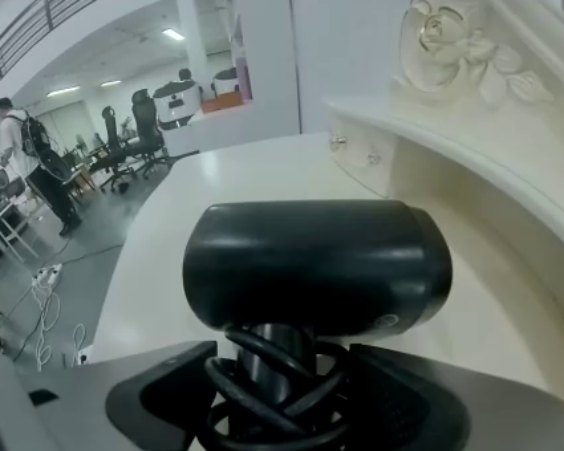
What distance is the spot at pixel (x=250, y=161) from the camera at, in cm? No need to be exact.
35 centimetres
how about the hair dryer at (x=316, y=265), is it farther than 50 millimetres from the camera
Yes
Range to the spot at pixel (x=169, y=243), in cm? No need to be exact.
20 centimetres
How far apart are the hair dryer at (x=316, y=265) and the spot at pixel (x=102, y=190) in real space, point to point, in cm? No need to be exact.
410 centimetres
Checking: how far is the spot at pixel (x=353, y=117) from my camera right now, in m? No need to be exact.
0.21 metres
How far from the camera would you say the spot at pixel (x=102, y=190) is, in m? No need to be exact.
2.76 metres
